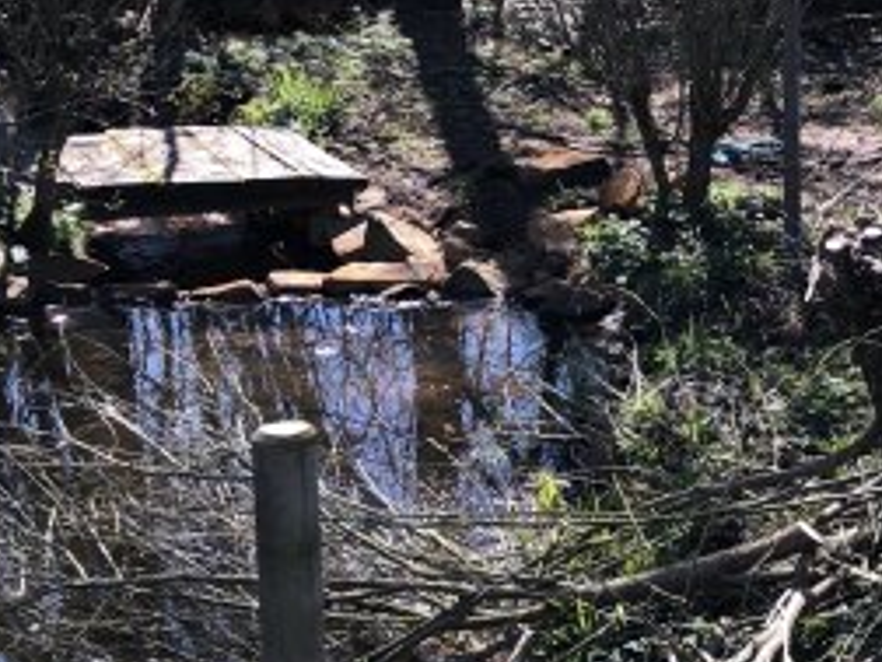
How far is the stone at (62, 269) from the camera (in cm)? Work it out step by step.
Edges: (25, 267), (110, 277)
True size ≈ 37.2 cm
Apparent size = √((110 − 25)² + (277 − 267)²) = 86 px
Focal length ≈ 2110 px
Distance = focal length × true size ÷ apparent size = 2110 × 37.2 ÷ 86 = 912.7 cm
